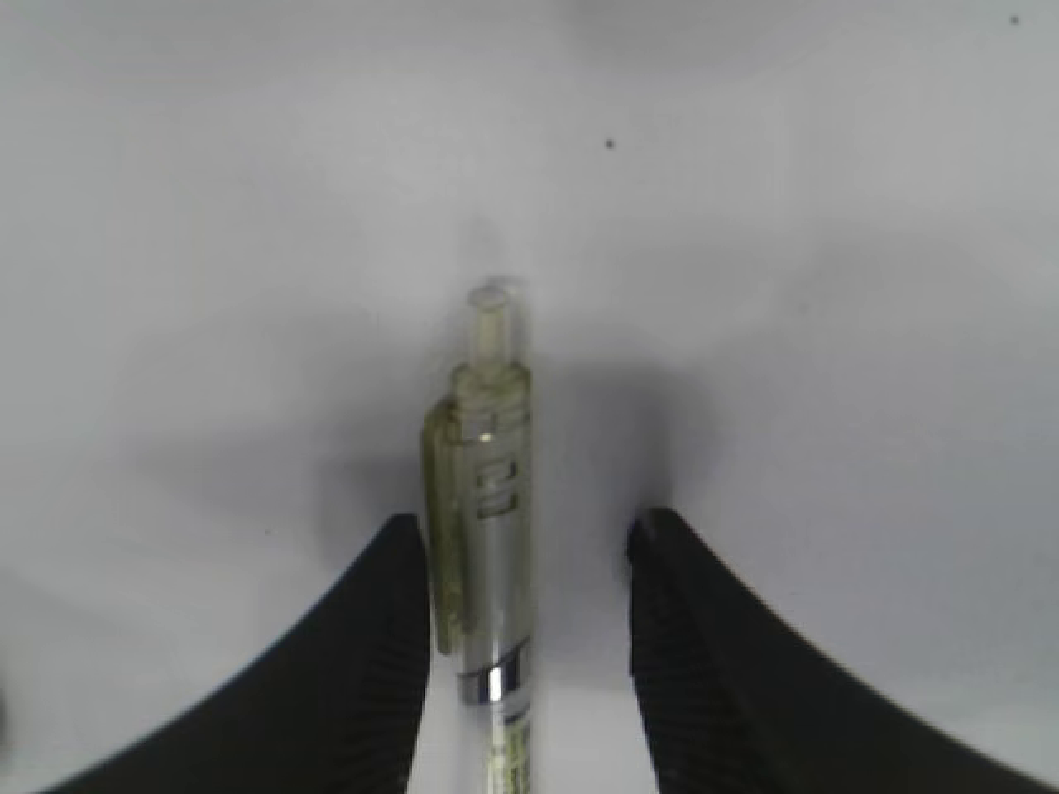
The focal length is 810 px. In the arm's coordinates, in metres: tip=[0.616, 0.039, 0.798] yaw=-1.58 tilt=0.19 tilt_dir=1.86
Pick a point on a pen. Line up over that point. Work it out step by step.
Pen: pixel (487, 546)
Going straight down, the gripper lands at: (524, 535)
Error right in the picture ≈ -0.004 m
Error up in the picture ≈ 0.003 m
Picture right, in the arm's axes = (cos(yaw), sin(yaw)) = (cos(-1.58), sin(-1.58)) = (-0.009, -1.000)
Picture up, in the arm's axes = (-sin(yaw), cos(yaw)) = (1.000, -0.009)
Move = error right × picture right + error up × picture up = -0.004 × (-0.009, -1.000) + 0.003 × (1.000, -0.009) = (0.003, 0.004) m
Target = tip + move = (0.616, 0.039) + (0.003, 0.004) = (0.619, 0.043) m
Length of the move = √(0.003² + 0.004²) = 0.005 m
Already lined up (within 0.02 m)? 0.005 < 0.02, so yes
